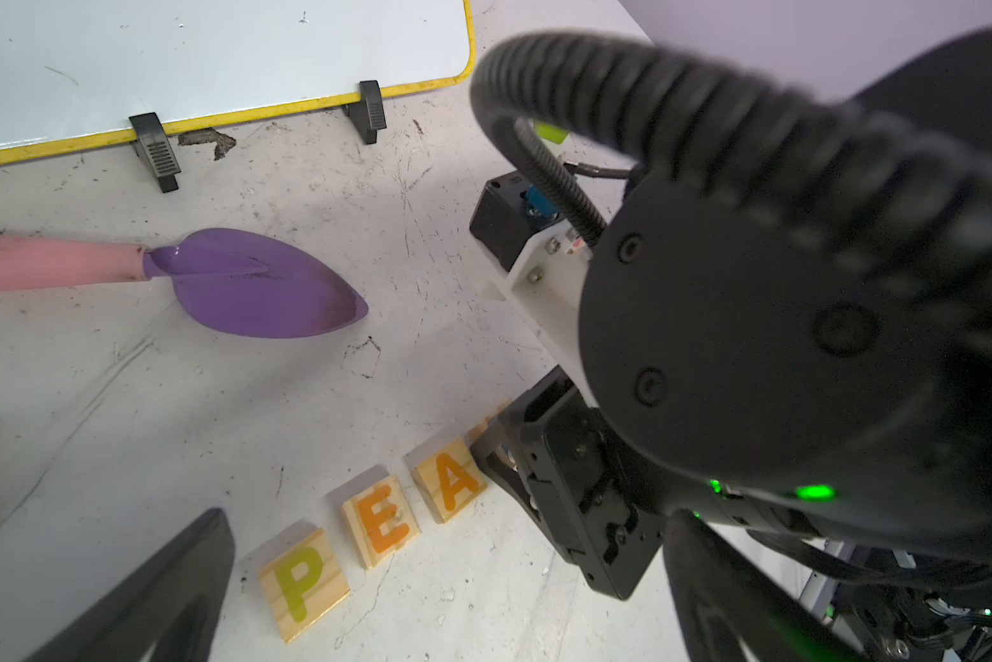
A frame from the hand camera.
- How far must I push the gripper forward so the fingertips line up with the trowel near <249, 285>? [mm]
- 136 mm forward.
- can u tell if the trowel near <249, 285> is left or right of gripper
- Confirmed: left.
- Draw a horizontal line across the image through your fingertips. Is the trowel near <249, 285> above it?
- Yes.
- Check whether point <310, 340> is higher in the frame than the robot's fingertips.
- Yes.
